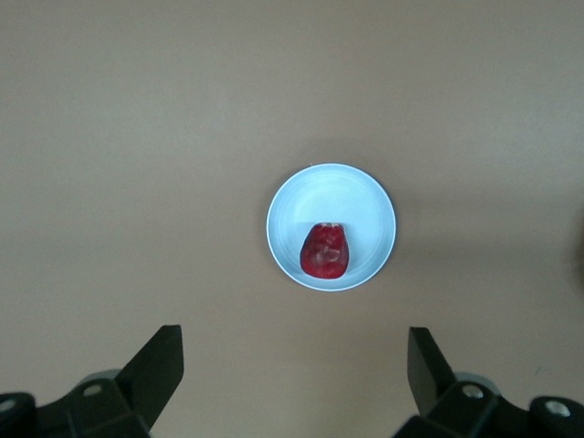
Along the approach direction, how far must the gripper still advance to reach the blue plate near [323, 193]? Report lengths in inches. approx. 17.5 in
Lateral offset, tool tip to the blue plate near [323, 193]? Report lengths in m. right: 0.016 m
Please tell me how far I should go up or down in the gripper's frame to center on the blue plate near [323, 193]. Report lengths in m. up: 0.042 m
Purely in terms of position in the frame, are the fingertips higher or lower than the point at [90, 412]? higher
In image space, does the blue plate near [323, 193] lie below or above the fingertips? above
